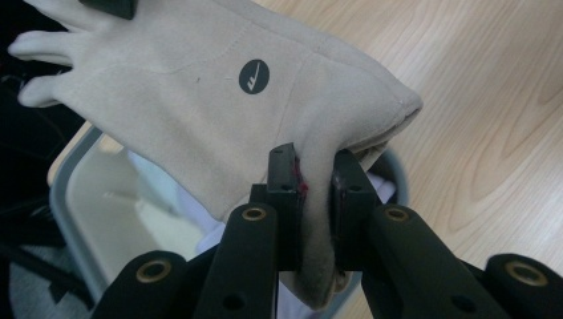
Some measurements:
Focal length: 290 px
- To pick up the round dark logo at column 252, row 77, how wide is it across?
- 1.4 cm.
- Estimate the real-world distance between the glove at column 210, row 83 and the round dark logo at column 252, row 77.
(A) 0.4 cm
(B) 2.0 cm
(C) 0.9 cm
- B
